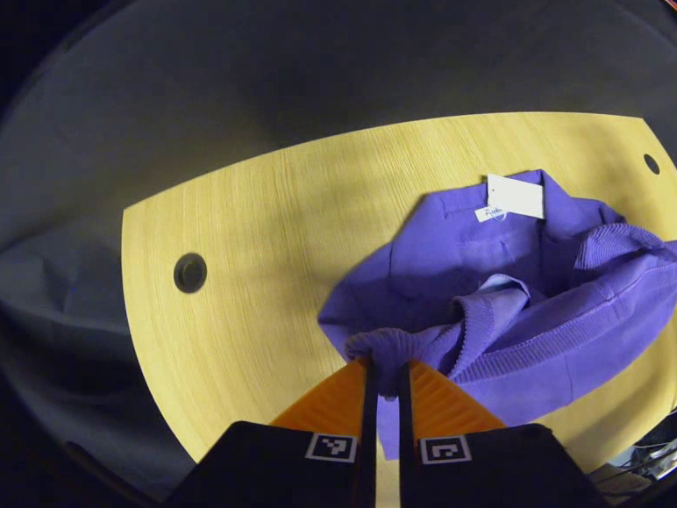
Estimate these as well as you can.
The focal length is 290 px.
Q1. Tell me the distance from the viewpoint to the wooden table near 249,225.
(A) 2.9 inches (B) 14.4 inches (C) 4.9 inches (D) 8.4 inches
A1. B

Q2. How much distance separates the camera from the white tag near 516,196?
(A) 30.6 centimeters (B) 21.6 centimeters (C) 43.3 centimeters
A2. A

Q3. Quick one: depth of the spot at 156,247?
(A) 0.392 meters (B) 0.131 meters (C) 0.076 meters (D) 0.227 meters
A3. A

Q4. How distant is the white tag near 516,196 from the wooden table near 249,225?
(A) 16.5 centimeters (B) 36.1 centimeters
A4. B

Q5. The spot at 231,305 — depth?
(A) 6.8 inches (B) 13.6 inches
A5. B

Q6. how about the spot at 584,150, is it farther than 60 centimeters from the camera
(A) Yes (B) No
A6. B

